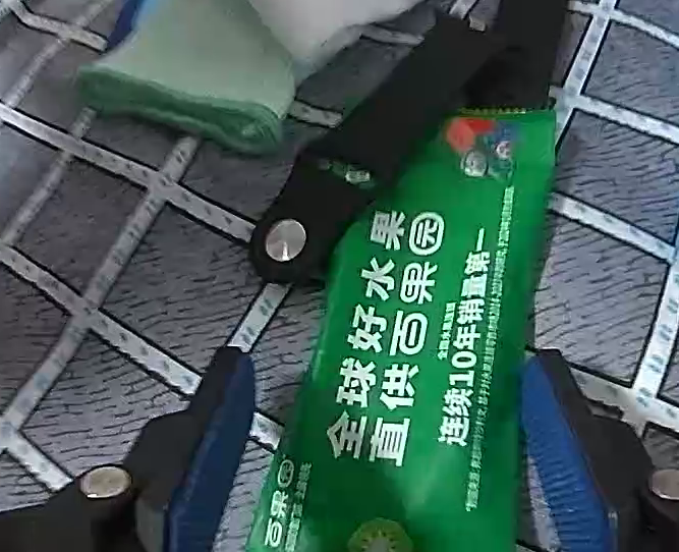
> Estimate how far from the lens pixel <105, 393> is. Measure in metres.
approx. 0.144 m
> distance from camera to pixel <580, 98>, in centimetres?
approx. 16.0 cm
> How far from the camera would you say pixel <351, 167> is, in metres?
approx. 0.148 m
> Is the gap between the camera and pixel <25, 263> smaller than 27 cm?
yes
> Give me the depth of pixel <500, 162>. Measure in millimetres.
approx. 145 mm
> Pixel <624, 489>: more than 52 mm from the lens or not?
yes
